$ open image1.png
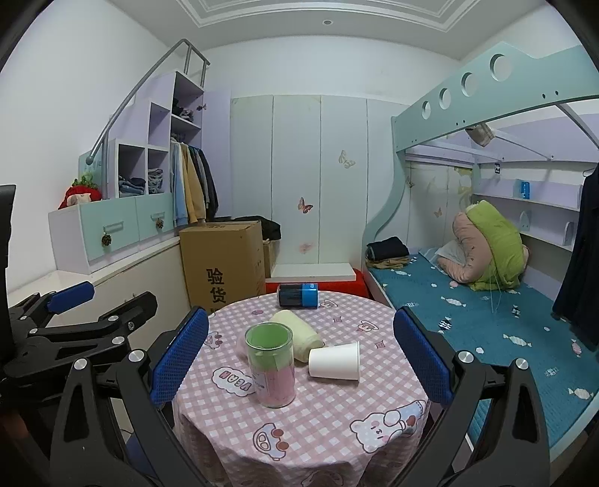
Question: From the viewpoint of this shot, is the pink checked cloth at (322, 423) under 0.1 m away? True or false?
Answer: False

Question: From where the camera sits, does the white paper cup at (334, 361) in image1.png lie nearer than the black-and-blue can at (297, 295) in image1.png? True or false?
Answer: True

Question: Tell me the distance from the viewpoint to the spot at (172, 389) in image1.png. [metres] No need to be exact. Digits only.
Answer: 0.07

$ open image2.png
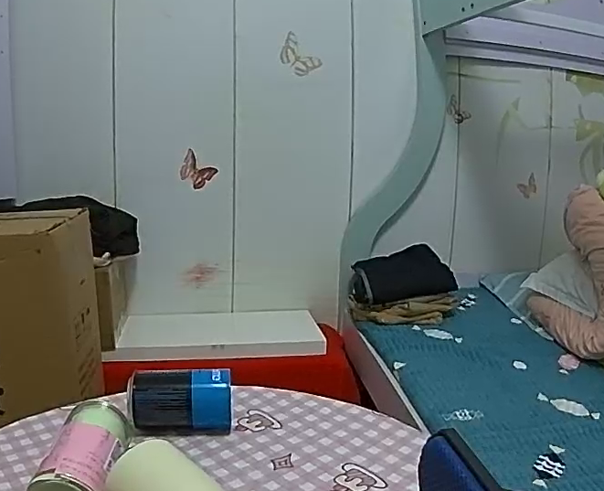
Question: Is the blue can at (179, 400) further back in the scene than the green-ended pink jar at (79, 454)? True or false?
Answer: True

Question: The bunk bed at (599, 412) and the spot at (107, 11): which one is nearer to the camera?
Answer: bunk bed at (599, 412)

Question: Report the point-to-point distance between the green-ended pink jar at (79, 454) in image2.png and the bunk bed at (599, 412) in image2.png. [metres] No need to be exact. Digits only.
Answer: 1.18

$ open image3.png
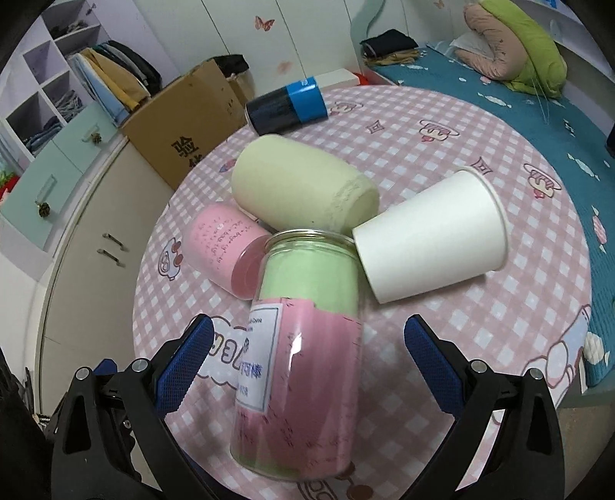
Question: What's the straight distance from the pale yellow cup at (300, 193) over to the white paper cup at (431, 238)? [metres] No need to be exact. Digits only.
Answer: 0.09

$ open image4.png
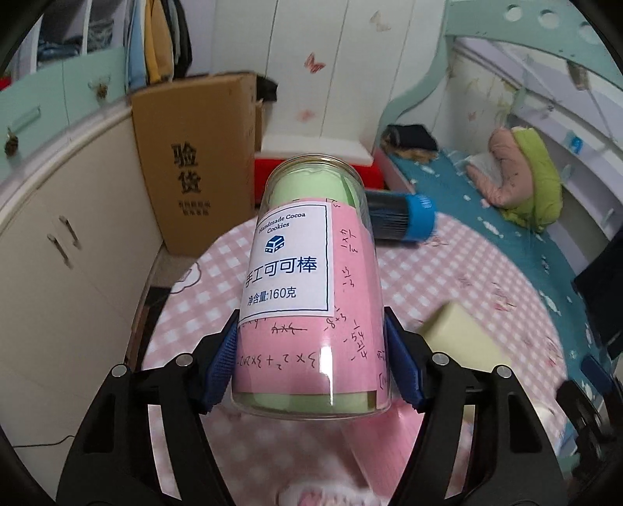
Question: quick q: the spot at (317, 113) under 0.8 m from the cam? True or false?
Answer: False

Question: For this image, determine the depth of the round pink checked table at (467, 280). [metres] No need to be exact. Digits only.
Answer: 0.28

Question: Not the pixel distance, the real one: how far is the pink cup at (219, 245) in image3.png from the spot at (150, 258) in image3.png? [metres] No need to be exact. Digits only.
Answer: 0.20

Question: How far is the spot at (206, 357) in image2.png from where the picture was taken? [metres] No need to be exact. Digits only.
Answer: 1.60

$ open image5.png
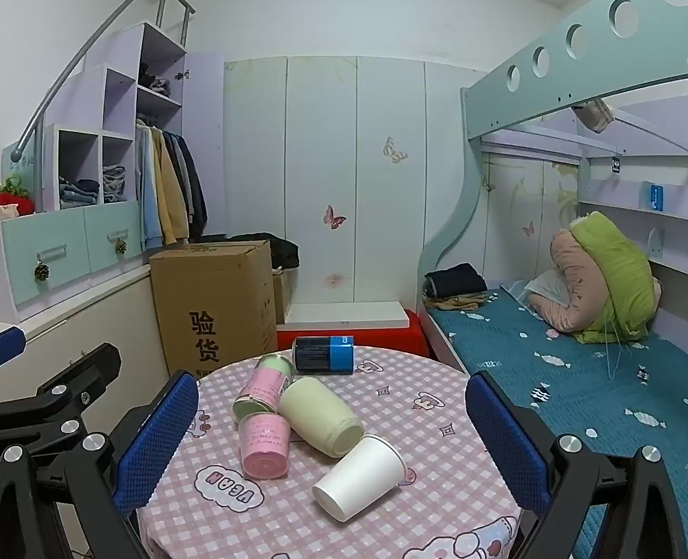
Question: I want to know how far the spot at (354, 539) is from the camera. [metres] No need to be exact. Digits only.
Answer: 0.26

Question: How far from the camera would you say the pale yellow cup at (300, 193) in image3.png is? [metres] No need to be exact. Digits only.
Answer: 0.15

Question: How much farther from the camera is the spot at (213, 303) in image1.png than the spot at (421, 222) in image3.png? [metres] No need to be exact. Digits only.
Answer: 1.20

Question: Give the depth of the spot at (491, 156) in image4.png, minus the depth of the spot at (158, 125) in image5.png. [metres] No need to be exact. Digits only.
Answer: -0.45

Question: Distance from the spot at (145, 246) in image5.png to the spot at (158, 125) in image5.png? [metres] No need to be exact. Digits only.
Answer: 0.84

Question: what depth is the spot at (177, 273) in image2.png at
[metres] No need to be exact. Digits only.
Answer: 1.87

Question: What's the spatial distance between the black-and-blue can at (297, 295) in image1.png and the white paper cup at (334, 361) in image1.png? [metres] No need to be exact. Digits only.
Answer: 0.28

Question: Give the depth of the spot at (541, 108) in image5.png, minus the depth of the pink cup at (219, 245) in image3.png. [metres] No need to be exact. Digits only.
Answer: 0.77

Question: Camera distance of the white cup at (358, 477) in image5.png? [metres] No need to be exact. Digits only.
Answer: 0.30

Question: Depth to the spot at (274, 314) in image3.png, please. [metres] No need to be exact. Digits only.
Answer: 0.11

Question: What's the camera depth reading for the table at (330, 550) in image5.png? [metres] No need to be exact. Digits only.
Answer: 0.25

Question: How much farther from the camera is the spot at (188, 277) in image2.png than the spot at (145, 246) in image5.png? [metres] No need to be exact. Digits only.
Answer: 0.63

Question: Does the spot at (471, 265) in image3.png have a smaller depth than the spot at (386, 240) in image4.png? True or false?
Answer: True

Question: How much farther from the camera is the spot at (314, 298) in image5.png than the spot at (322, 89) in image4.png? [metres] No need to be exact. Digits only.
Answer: 0.74

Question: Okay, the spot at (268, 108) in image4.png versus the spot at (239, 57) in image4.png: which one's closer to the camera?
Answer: spot at (239, 57) in image4.png

